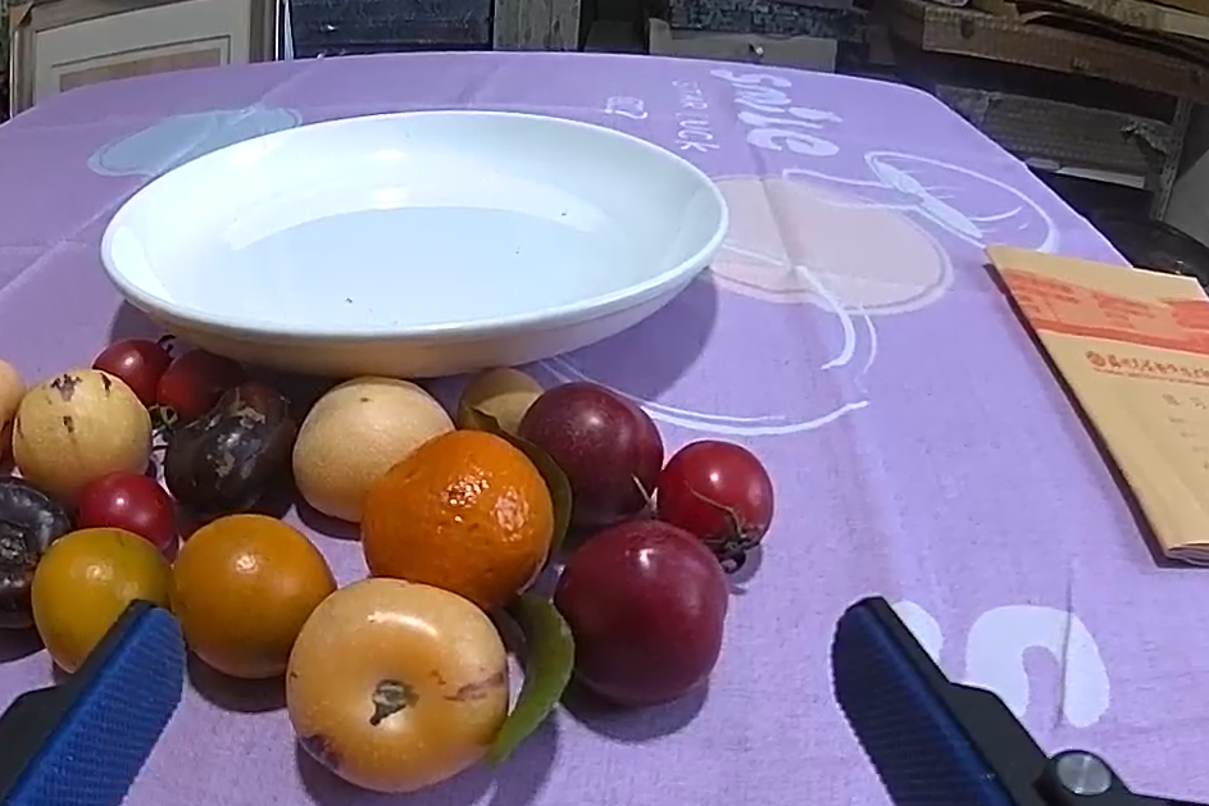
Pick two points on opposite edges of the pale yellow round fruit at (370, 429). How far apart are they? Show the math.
Physical span ≈ 4.4 cm
Edges: (302, 496), (415, 386)
Span in the image = √((415 - 302)² + (496 - 386)²) = 158 px
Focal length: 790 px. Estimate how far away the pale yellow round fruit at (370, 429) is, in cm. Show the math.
Depth = focal length · physical span / span in the image = 790 · 4.4 / 158 = 22.0 cm
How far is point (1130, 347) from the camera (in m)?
0.280
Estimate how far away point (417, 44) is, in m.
1.410
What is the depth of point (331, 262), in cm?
33.1
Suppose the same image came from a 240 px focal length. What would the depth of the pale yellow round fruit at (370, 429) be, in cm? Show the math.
Depth = focal length · physical span / span in the image = 240 · 4.4 / 158 = 6.7 cm
